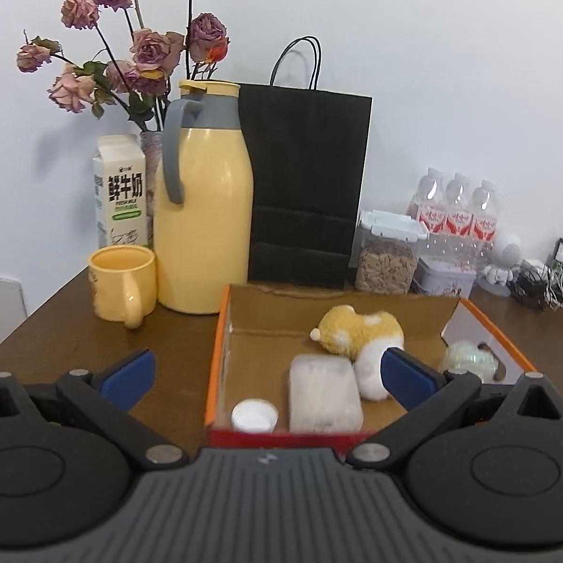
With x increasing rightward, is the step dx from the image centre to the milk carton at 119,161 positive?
no
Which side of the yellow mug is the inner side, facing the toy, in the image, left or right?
right
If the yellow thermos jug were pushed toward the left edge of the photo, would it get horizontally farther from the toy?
yes
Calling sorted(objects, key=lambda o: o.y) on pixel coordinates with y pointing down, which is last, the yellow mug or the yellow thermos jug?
the yellow mug
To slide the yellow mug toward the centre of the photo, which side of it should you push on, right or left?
left
